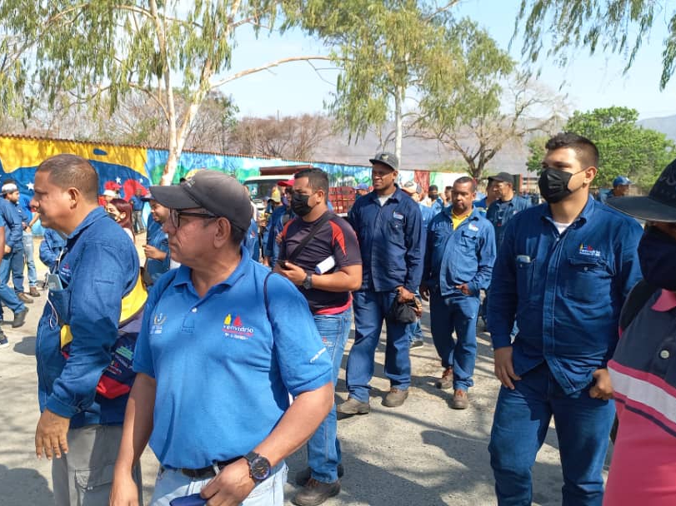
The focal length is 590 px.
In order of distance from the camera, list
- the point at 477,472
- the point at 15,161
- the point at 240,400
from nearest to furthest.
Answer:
1. the point at 240,400
2. the point at 477,472
3. the point at 15,161

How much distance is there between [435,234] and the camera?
244 inches

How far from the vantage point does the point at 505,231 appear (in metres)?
3.10

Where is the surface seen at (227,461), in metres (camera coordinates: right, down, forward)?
(-0.33, 0.62, 1.75)

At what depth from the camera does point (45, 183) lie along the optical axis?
246 centimetres

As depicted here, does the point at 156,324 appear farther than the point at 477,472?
No

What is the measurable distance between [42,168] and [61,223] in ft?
0.81

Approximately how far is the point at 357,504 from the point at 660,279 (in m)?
2.56

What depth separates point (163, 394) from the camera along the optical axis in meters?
1.82

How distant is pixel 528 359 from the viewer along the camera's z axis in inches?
112

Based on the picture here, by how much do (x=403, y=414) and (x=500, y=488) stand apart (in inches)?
90.7

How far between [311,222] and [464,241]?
204cm

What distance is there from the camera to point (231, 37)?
1600 cm

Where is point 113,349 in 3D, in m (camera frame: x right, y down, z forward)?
(-0.93, 0.40, 2.40)

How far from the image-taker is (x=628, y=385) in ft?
5.87

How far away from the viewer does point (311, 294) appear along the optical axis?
4071 millimetres

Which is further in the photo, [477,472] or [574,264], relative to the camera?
[477,472]

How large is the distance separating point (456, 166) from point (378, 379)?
6829 cm

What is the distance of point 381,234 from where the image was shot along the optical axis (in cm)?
518

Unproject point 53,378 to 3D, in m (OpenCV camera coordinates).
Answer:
(-1.17, 0.52, 2.38)

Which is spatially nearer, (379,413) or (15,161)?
(379,413)

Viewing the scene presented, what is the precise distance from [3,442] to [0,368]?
82.2 inches

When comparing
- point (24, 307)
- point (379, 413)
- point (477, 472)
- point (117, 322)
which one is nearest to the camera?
point (117, 322)
